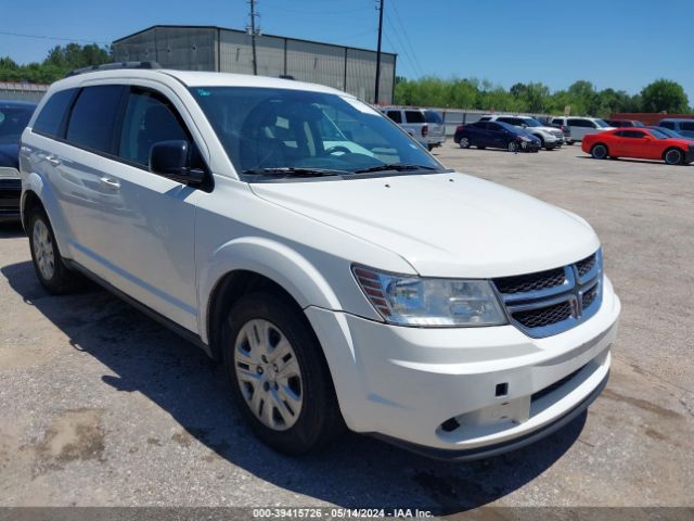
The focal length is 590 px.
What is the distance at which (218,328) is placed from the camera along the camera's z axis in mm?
3141

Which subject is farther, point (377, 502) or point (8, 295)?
point (8, 295)

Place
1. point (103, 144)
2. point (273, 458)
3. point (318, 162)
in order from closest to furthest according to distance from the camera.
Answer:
1. point (273, 458)
2. point (318, 162)
3. point (103, 144)

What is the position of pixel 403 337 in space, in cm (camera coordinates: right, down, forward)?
(22, 30, 226)

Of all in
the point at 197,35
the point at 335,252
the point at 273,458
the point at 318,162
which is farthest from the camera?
the point at 197,35

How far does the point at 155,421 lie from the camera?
10.5ft

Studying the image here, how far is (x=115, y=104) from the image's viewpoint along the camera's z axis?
4082 mm

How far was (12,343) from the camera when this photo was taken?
4.18 meters

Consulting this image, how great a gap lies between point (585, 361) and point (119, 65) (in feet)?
13.0

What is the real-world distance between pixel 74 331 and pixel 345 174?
8.21 ft

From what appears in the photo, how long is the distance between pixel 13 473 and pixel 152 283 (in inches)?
48.9

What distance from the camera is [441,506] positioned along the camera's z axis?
2.61 metres

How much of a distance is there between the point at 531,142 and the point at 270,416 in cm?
2875

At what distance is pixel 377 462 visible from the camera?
2.91 m

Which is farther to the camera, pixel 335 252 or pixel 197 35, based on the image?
pixel 197 35

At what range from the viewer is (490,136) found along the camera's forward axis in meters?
29.9

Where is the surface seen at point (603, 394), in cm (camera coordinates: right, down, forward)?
(162, 84, 369)

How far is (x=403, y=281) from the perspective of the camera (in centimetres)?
232

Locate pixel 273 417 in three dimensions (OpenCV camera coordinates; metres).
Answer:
(-0.36, 0.77, 2.87)

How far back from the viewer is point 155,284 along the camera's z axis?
3.53m

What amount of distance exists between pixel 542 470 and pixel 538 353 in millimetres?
835

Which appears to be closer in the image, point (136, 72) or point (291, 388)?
point (291, 388)

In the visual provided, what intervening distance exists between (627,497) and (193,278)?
2395mm
